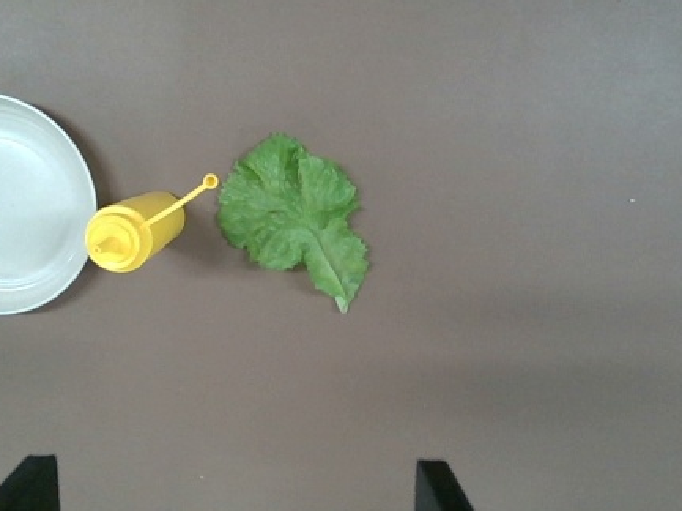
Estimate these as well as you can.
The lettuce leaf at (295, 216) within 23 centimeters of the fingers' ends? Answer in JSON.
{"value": false}
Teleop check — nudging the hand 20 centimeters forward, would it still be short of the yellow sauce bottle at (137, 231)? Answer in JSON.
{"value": true}
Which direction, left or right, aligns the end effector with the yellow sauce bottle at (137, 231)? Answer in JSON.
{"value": "left"}
